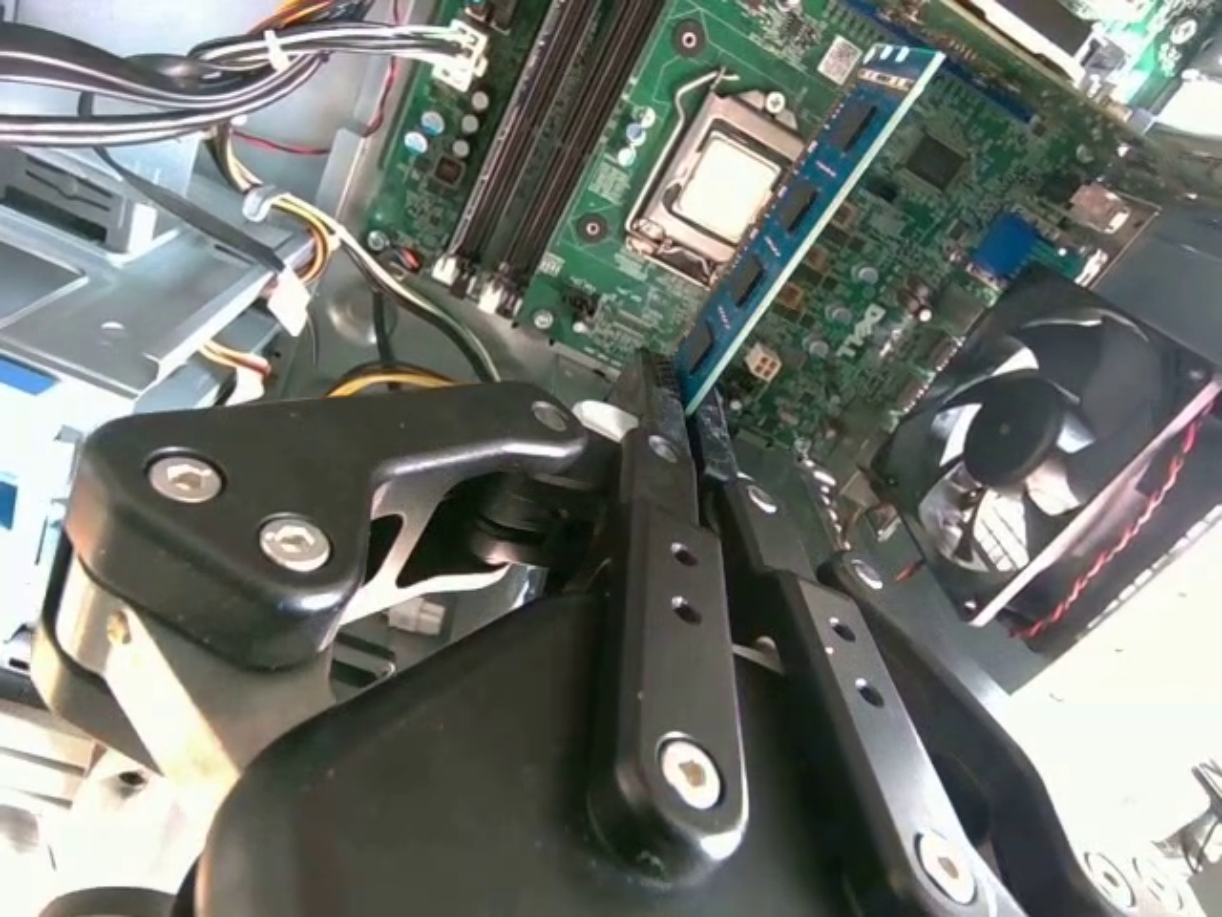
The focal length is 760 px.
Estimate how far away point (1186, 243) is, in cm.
24.2
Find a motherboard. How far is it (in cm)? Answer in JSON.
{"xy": [917, 285], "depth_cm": 30.9}
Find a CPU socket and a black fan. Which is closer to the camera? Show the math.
CPU socket: pixel (718, 182), depth ≈ 28.3 cm
Black fan: pixel (1039, 459), depth ≈ 22.0 cm
Depths: 22.0 < 28.3
Answer: black fan
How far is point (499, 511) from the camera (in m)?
0.113
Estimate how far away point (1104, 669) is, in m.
0.206
